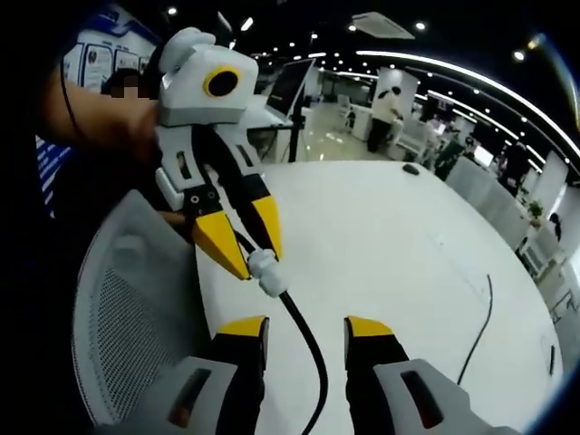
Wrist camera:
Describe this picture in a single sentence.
In an office with a white table, a hand-held gripper with yellow tips is at a white fitting on a black cable, while another open gripper reaches in from the bottom of the view.
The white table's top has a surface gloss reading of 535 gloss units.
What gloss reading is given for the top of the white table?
535 gloss units
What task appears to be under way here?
Two grippers seem to be used to handle a black cable and its white fitting.
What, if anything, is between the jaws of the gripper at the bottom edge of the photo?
Nothing; its yellow-tipped jaws are open and empty.
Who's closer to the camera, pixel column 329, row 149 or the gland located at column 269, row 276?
The gland located at column 269, row 276
